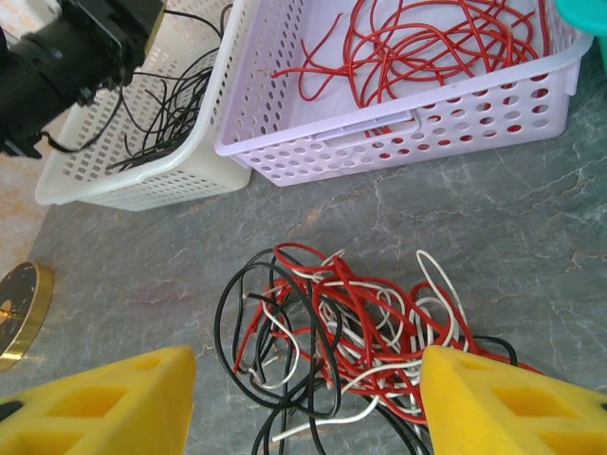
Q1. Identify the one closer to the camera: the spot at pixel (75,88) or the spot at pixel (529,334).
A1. The spot at pixel (529,334).

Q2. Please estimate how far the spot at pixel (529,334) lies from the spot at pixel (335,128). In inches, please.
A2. 6.7 inches.

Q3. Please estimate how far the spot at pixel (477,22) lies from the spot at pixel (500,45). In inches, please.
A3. 1.6 inches.

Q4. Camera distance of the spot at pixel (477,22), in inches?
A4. 12.5 inches.

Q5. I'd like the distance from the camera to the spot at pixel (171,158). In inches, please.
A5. 11.3 inches.

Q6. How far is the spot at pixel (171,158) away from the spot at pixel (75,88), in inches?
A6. 4.1 inches.

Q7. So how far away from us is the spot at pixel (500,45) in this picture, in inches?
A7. 11.6 inches.

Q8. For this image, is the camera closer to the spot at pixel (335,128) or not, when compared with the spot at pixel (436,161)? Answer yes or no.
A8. Yes.

